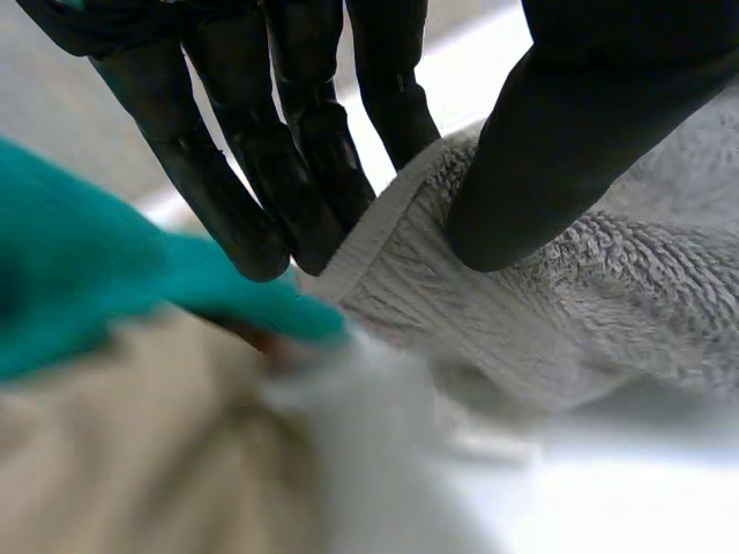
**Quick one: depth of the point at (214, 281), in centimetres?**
~20.8 centimeters

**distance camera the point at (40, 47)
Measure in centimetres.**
~48.6 centimeters

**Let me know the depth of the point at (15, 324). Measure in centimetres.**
~18.2 centimeters

